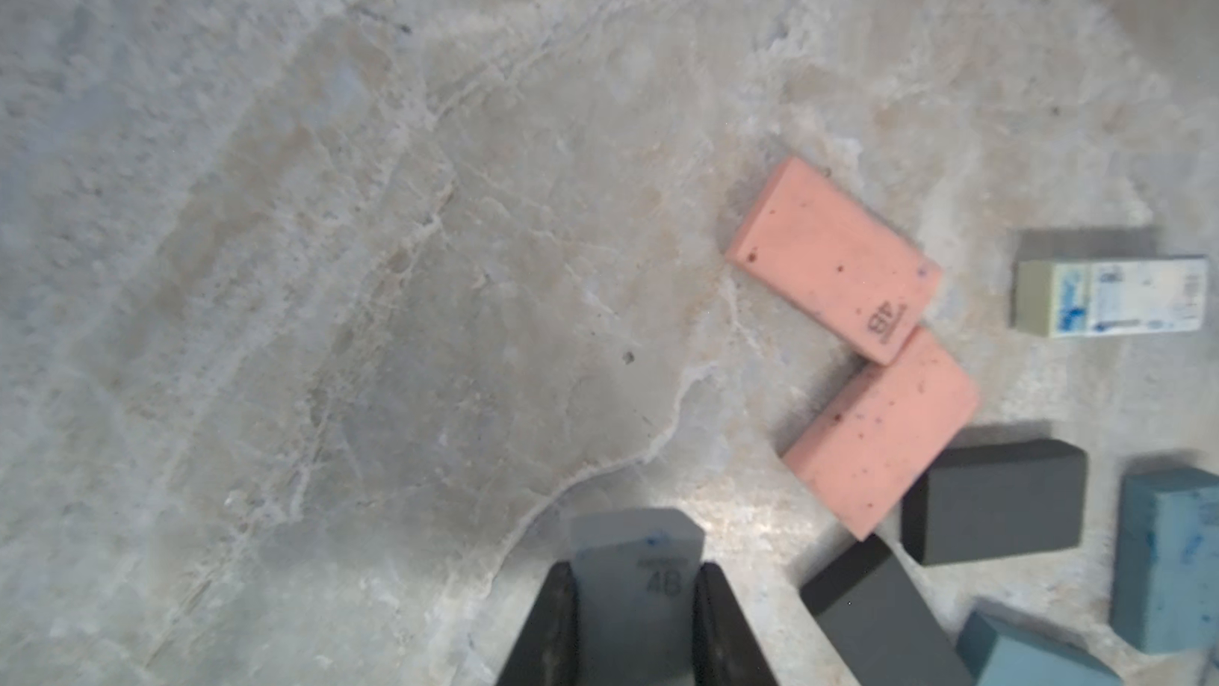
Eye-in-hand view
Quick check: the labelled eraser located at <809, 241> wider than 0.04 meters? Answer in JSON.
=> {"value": false}
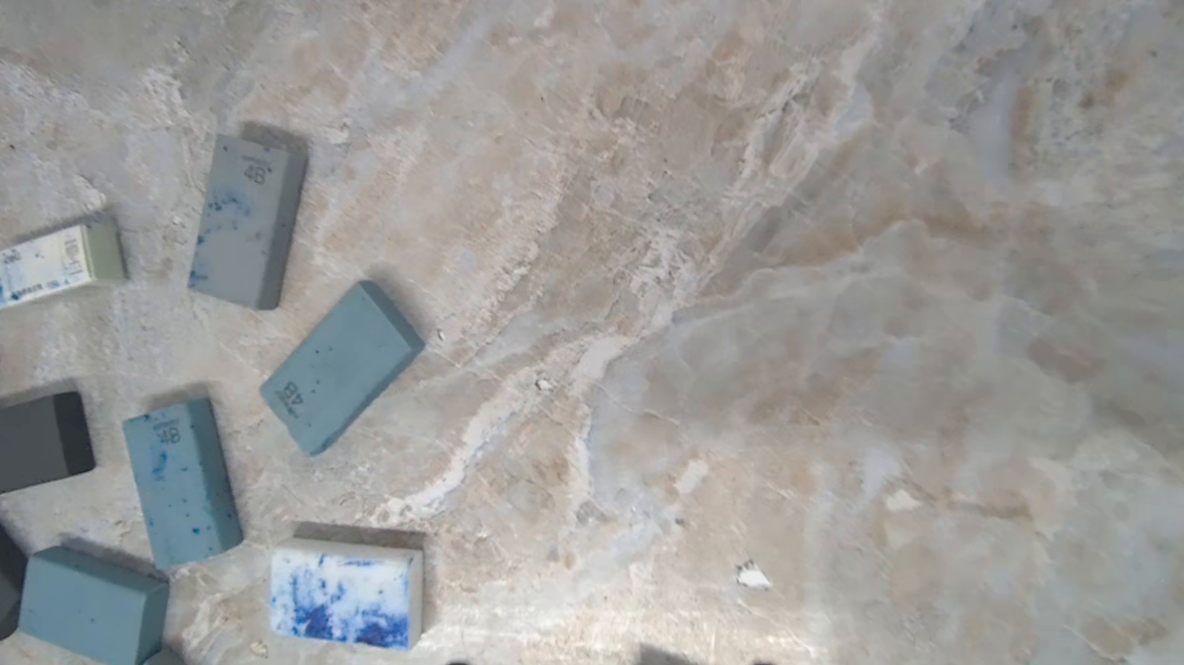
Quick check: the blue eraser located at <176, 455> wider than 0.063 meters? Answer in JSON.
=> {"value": false}
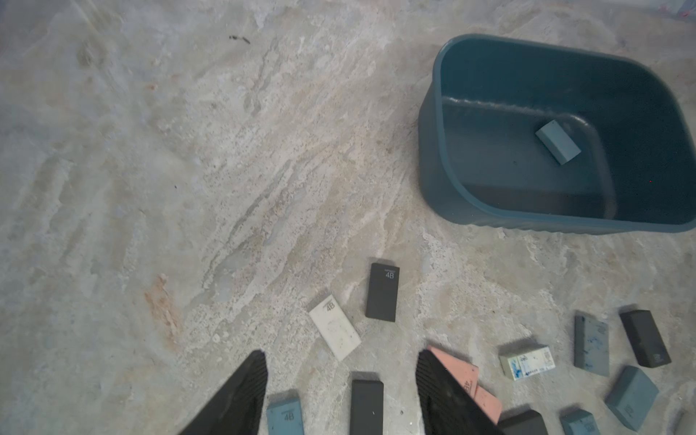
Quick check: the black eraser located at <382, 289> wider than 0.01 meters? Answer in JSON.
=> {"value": true}
